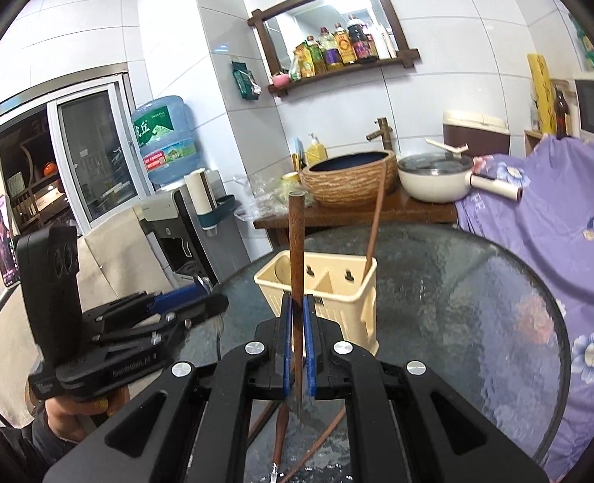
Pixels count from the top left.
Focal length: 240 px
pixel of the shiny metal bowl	Shiny metal bowl not visible.
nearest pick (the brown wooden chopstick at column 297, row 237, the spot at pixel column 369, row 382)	The spot at pixel column 369, row 382.
